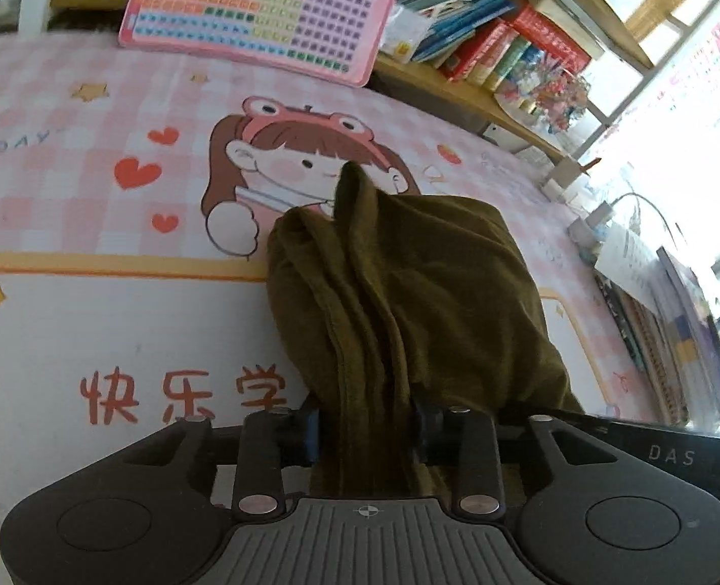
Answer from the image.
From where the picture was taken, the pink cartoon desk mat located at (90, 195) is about 0.183 meters away.
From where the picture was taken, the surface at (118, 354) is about 0.148 meters away.
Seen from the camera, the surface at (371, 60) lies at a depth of 0.421 meters.
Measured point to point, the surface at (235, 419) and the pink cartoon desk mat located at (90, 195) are 0.162 meters apart.
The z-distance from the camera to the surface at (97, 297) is 0.156 meters.
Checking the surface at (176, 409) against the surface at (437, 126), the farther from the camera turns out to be the surface at (437, 126).
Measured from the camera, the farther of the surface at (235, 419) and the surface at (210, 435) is the surface at (235, 419).
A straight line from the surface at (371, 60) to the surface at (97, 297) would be 0.426 meters long.
